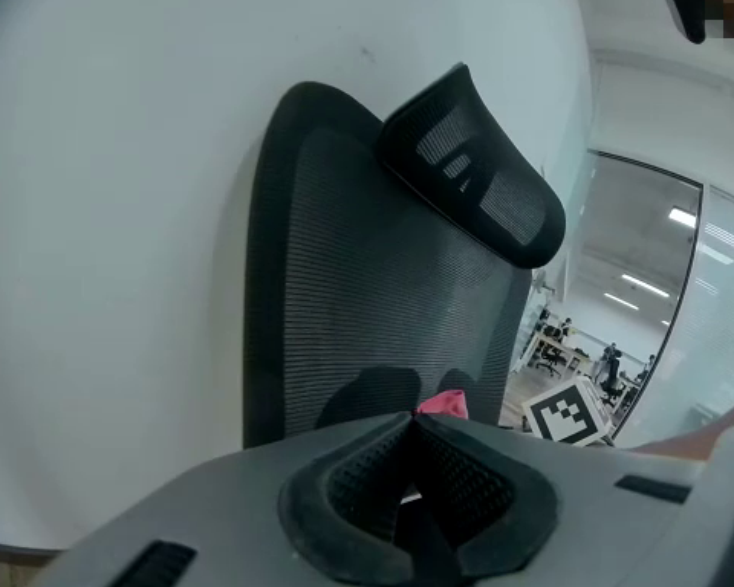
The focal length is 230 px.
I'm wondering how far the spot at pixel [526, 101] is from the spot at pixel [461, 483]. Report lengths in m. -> Around 0.844 m.
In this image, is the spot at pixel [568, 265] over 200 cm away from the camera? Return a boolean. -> true
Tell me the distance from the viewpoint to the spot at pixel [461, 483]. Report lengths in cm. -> 6.4 cm.
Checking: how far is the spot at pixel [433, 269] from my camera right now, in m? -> It's 0.291 m away.
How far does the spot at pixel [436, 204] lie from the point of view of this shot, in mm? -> 268 mm from the camera.
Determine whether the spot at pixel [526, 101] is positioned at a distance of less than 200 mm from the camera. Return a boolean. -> false
